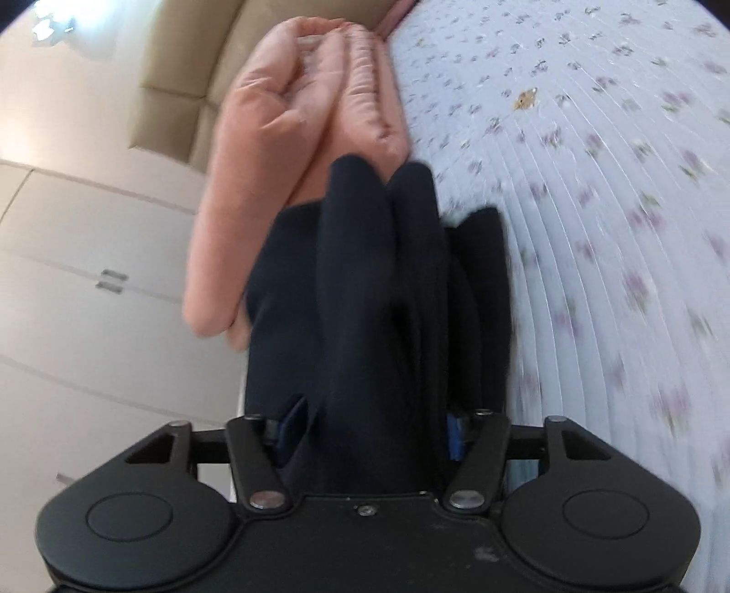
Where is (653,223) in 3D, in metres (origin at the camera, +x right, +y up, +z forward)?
(0.109, 0.036, 0.092)

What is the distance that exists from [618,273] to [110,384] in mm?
1507

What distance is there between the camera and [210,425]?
4.053 ft

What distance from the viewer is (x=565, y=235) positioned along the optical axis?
0.13 metres

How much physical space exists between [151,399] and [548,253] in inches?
56.36

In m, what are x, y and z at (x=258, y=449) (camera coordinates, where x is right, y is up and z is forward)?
(-0.026, -0.031, 0.073)

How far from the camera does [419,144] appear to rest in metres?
0.26

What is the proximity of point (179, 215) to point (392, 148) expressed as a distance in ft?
5.17

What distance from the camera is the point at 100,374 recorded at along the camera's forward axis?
103.0 centimetres

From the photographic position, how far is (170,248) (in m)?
1.39

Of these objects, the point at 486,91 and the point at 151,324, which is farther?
the point at 151,324

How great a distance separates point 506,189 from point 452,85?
14.9cm

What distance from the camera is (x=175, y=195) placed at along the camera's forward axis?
1.43m

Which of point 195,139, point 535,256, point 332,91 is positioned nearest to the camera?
point 535,256

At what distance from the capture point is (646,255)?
94 millimetres

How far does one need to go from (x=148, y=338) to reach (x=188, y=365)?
21.5 cm

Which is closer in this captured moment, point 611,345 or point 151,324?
point 611,345

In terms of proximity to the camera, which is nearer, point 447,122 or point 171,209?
point 447,122

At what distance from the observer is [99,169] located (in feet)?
3.84

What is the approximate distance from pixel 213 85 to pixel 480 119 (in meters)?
0.89

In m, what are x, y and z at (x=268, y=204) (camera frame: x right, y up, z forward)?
(-0.114, 0.127, 0.356)

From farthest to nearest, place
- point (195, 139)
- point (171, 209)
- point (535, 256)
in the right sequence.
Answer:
1. point (171, 209)
2. point (195, 139)
3. point (535, 256)

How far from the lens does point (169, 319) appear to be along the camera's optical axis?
4.220 feet
